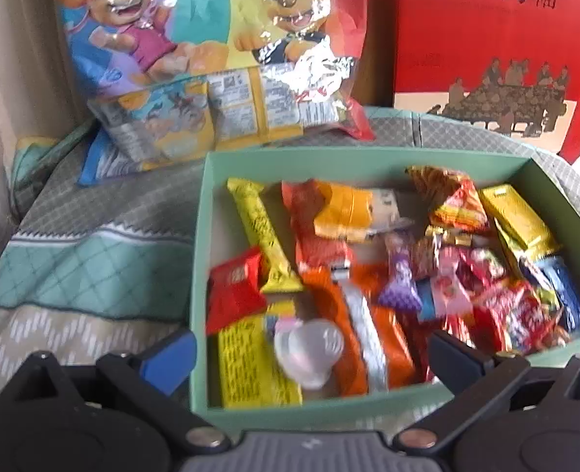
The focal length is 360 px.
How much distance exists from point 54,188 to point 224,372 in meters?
0.335

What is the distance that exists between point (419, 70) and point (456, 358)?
0.446m

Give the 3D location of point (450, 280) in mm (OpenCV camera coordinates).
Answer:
(122, 34, 256)

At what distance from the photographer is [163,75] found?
1.126ft

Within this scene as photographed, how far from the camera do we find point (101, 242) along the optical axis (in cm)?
30.9

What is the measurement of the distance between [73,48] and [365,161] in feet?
1.105

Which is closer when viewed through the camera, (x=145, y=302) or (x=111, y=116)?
(x=145, y=302)

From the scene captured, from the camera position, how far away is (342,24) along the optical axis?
0.383 m

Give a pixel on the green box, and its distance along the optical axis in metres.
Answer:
[297,160], 0.351 metres

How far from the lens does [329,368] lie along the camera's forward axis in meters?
0.224

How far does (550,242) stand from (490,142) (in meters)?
0.209

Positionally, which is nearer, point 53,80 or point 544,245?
point 544,245

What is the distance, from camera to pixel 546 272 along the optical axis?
0.296 m

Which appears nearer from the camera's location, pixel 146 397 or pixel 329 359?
pixel 146 397

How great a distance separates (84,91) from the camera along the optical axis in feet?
1.124

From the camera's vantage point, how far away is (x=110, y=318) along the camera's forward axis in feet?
0.885

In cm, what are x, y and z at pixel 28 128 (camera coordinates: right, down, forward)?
(-40.9, -16.8, 43.8)

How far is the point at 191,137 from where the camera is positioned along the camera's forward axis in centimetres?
39.4

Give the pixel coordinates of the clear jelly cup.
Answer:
(306, 351)
